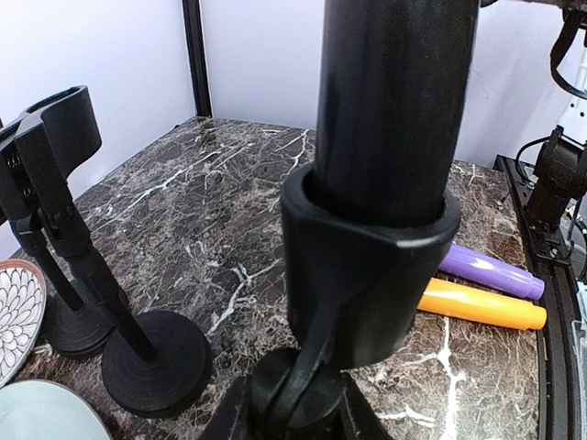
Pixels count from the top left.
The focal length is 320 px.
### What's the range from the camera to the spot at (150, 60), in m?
I'd estimate 0.579m.

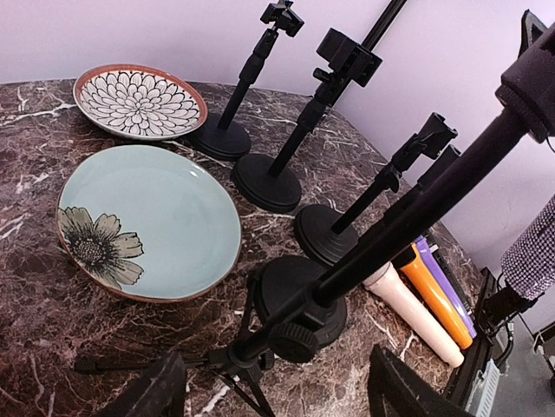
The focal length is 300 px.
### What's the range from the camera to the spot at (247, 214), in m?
I'd estimate 0.379m.

